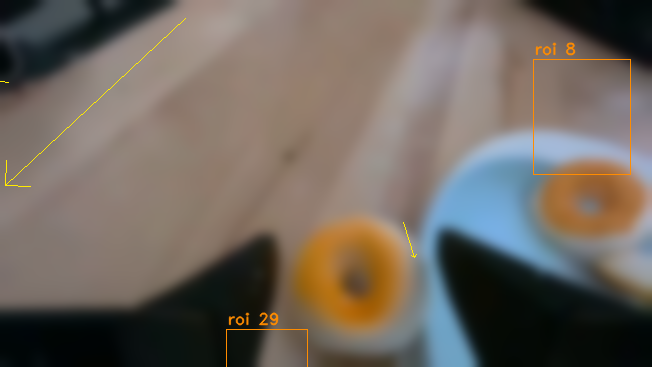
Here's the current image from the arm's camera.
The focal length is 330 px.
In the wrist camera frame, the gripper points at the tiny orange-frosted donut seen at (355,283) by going down.
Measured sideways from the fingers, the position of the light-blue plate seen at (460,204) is 5.0 cm right.
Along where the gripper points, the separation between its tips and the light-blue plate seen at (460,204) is 4.2 cm.
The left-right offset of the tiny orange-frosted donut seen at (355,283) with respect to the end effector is 0.1 cm left.
